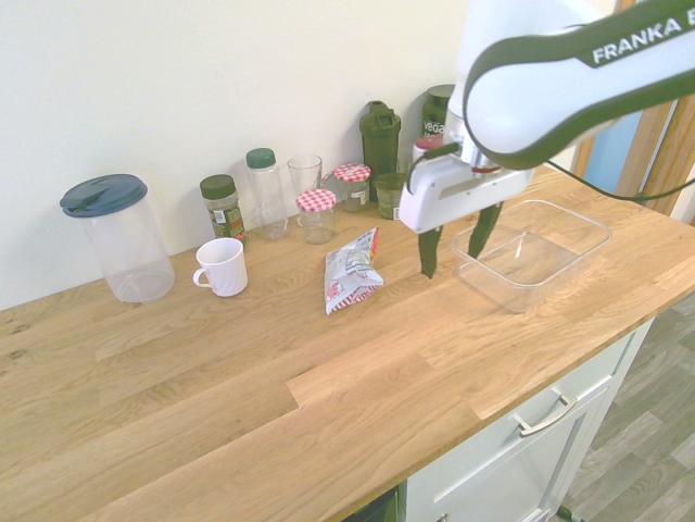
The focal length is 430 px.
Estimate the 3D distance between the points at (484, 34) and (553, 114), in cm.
14.5
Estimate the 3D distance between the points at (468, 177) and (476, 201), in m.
0.045
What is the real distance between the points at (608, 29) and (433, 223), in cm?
26.6
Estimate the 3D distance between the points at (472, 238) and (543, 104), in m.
0.327
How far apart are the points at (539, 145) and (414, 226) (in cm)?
19.1
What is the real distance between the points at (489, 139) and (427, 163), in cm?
12.6
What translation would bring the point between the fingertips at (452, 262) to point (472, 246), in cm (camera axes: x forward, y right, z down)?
1.1, 3.3, -2.4
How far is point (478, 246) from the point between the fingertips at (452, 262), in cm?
4.4
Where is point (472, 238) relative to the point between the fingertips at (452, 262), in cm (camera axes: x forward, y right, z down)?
0.6, 3.1, -3.4
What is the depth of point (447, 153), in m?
0.471
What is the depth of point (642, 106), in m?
0.274
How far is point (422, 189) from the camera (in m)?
0.467
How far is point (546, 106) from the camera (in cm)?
30.3
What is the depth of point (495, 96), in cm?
32.3
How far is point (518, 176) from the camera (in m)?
0.548
